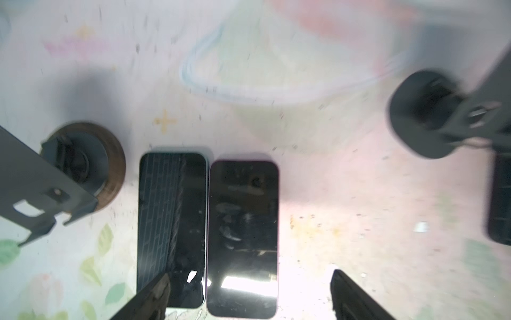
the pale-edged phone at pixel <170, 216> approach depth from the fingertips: 9 cm
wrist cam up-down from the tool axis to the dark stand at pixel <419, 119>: up by 5 cm
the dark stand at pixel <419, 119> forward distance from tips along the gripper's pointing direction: 13 cm
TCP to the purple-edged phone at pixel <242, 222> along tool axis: 8 cm
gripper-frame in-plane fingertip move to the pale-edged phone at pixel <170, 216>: left by 8 cm, down by 3 cm
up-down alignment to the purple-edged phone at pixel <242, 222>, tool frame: down by 4 cm
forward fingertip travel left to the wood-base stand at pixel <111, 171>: 11 cm
